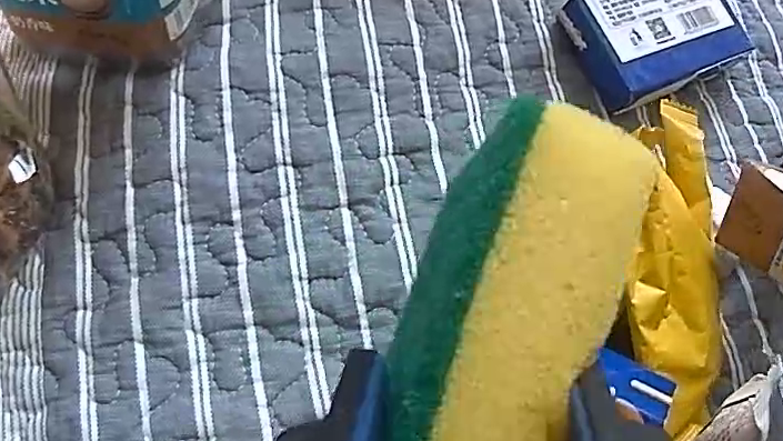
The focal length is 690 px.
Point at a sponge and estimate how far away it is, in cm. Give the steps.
Position in the image: (509, 314)
Edges: (401, 319), (582, 370)
Apparent size = sqrt((582 - 401)^2 + (370 - 319)^2) = 188 px
Real size ≈ 3.2 cm
Distance = focal length * real size / apparent size = 690 * 3.2 / 188 = 11.7 cm
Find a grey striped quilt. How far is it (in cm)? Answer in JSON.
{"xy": [250, 199], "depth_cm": 25.7}
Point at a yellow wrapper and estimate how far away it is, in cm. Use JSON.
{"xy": [675, 304], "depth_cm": 24.1}
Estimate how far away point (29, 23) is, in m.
0.24
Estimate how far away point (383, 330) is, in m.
0.25
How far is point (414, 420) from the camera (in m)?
0.10
